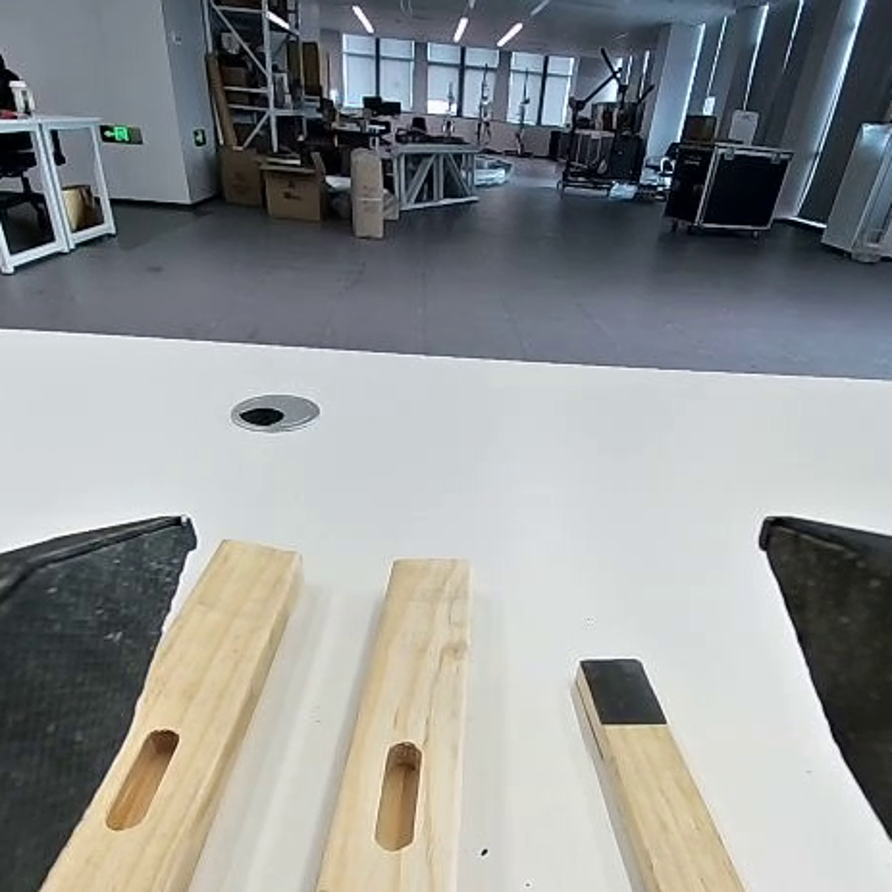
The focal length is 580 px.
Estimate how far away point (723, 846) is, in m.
0.167
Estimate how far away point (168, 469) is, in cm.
33.9
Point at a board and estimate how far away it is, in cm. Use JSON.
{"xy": [684, 867], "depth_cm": 16.1}
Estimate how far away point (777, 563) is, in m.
0.091
